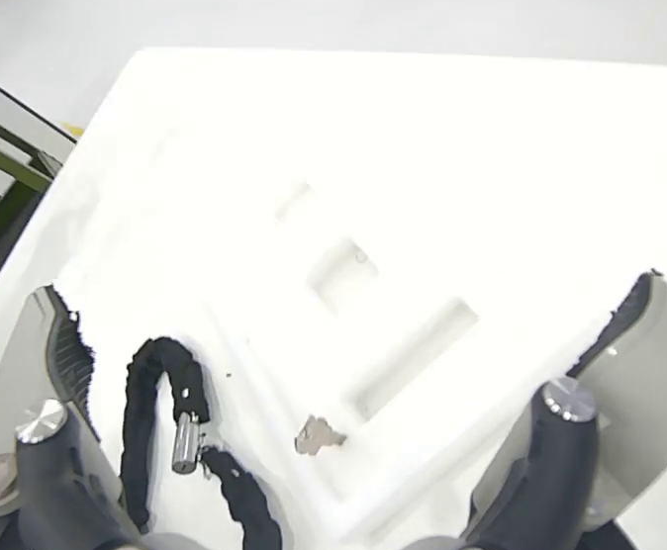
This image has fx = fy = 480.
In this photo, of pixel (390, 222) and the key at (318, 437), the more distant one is pixel (390, 222).
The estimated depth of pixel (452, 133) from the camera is 34.7cm.
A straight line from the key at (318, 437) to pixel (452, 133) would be 23.3cm long.
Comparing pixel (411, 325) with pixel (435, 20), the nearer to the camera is pixel (411, 325).
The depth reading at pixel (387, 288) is 32.4cm.
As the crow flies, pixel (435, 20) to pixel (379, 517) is 138.2cm.
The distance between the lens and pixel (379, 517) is 30.7cm.
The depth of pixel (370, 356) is 31.0cm.
